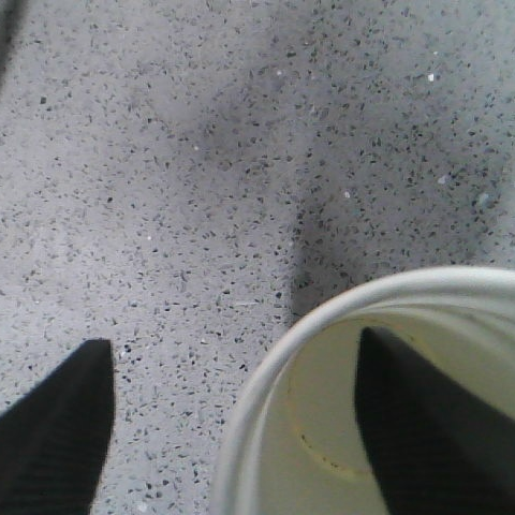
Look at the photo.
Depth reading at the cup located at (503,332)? 13.8 cm
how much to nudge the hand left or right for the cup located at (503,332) right: 6.9 cm
